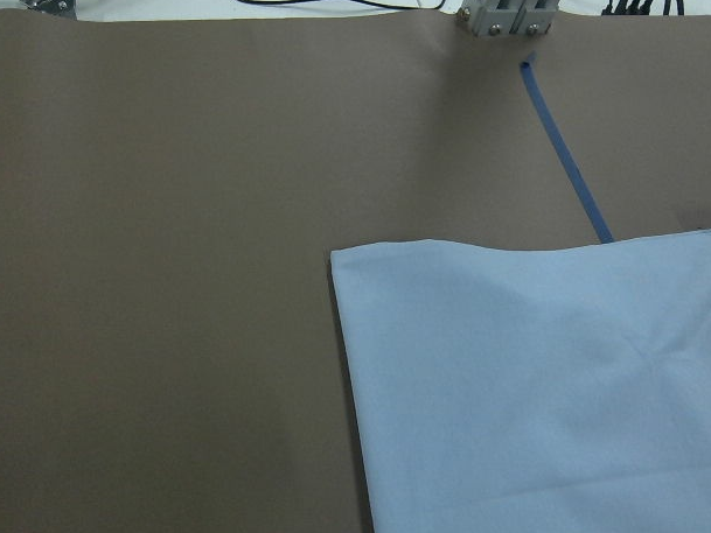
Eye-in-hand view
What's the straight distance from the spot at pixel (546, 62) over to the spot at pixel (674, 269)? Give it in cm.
18.8
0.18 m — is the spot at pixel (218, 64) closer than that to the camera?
no
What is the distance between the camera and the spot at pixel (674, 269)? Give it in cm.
33.7
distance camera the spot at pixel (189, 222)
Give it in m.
0.306
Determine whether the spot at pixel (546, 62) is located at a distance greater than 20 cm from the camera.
yes
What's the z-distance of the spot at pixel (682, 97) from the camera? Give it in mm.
425
